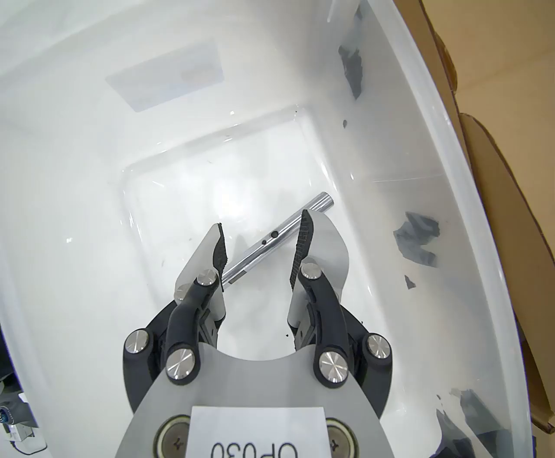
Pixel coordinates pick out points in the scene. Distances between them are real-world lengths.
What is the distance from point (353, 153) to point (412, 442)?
0.236 m

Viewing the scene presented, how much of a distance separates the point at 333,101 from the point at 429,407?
0.770 ft

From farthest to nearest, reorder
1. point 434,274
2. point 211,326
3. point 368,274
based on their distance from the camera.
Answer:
1. point 368,274
2. point 434,274
3. point 211,326

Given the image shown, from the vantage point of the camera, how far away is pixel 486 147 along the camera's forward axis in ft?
0.238

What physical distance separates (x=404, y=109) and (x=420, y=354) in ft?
0.535

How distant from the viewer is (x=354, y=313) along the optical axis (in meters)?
0.164

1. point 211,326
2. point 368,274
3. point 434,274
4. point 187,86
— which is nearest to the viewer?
point 211,326

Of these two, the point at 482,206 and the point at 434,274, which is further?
the point at 434,274

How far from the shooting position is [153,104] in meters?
0.144

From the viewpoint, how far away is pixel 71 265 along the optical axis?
0.181m

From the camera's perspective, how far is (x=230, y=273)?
0.542 ft

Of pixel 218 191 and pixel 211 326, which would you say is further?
pixel 218 191

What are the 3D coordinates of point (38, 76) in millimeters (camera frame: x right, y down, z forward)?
(-112, -76, 96)

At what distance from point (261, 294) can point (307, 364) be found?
110mm

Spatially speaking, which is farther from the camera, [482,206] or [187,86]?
[187,86]

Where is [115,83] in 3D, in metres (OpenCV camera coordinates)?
(-0.087, -0.085, 0.120)

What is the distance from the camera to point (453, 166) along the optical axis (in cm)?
7.9

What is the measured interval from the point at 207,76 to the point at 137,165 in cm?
9.6

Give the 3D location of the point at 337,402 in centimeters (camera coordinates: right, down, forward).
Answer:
(1.9, 4.6, 5.4)

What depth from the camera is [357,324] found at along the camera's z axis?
77mm

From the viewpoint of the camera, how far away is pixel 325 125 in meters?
0.161

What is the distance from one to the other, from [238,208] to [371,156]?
0.104 m

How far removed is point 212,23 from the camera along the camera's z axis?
0.103m
